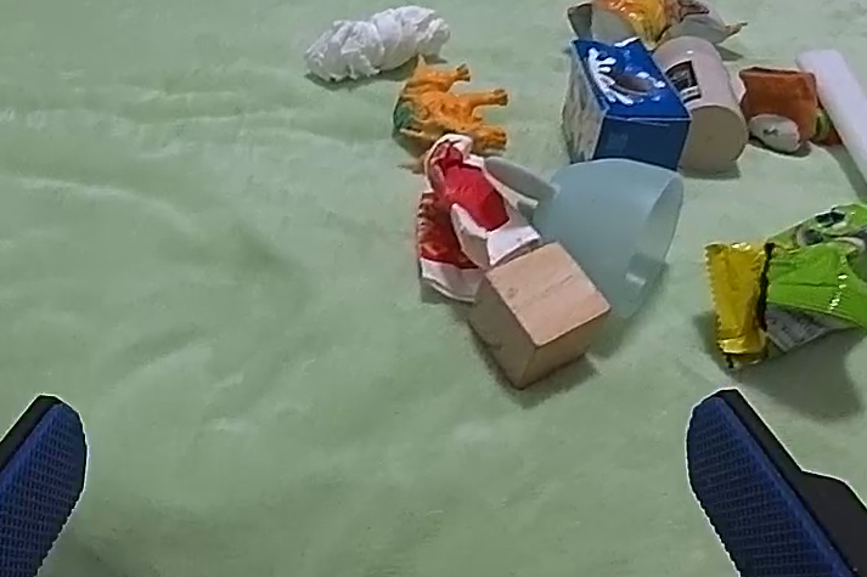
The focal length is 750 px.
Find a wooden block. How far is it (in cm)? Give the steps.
Position in the image: (535, 311)
Edges: (501, 261), (571, 361)
Size in the image = sqrt((571 - 501)**2 + (361 - 261)**2) = 122 px
Actual size ~ 4.5 cm
Distance from the camera = focal length * actual size / size in the image = 750 * 4.5 / 122 = 27.7 cm
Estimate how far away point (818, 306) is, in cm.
23.5
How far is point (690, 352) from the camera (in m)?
0.28
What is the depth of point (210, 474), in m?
0.24
